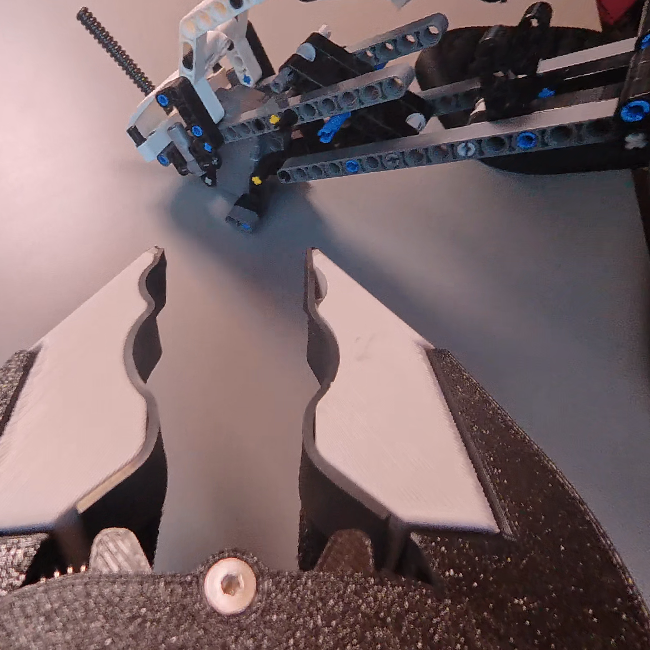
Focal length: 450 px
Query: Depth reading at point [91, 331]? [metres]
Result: 0.091 m
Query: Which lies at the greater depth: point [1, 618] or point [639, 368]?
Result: point [639, 368]
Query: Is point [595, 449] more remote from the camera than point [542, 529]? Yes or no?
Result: yes
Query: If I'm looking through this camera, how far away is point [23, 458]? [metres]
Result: 0.064 m
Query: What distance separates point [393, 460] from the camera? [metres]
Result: 0.076 m
